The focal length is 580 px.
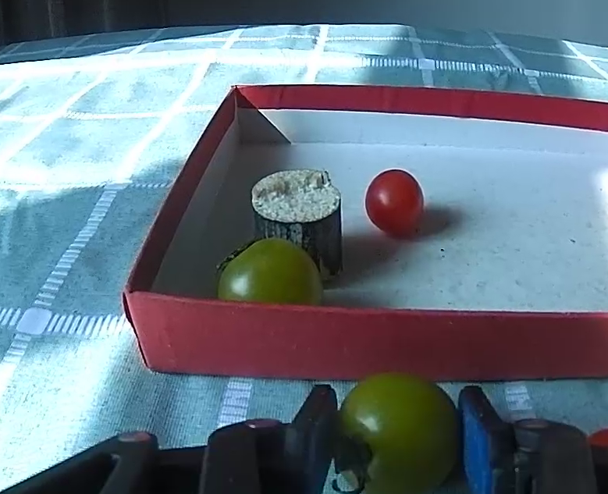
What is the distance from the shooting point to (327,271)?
8.76 inches

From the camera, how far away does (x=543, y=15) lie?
39.81 inches

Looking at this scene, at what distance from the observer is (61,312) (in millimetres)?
217

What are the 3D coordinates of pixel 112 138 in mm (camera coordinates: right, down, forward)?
(-123, -68, 351)

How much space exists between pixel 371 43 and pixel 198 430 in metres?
0.450

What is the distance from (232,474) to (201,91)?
0.365 meters

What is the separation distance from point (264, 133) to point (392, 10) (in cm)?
90.7

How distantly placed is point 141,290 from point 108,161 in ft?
0.545

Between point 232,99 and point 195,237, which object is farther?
point 232,99

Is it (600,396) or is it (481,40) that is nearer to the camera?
(600,396)

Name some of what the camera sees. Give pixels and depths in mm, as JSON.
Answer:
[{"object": "red tray", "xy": [493, 340], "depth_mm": 167}, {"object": "green tomato", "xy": [397, 438], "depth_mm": 129}, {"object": "upright stub", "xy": [300, 223], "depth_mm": 208}, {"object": "red tomato", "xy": [393, 201], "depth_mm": 240}]

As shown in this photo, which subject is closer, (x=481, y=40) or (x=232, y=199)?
(x=232, y=199)

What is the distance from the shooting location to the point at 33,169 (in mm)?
320

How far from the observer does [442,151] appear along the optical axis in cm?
32.1

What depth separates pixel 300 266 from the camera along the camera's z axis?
0.616 ft

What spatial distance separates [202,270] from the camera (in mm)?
234

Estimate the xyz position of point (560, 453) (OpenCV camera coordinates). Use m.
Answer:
(0.040, 0.033, 0.082)

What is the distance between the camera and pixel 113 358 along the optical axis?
0.195m
